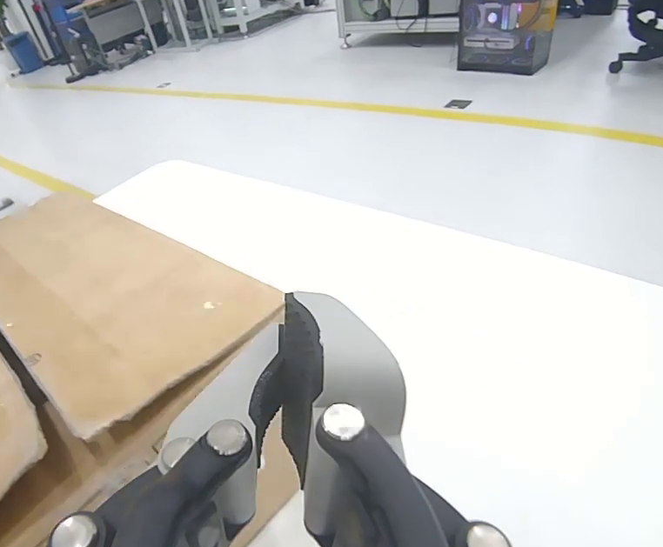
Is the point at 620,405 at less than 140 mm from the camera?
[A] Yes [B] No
B

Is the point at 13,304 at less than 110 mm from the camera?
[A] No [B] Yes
A

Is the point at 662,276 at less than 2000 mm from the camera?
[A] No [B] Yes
B

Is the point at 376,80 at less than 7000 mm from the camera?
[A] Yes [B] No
A

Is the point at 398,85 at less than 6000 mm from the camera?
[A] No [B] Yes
B

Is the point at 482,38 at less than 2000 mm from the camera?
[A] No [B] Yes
A

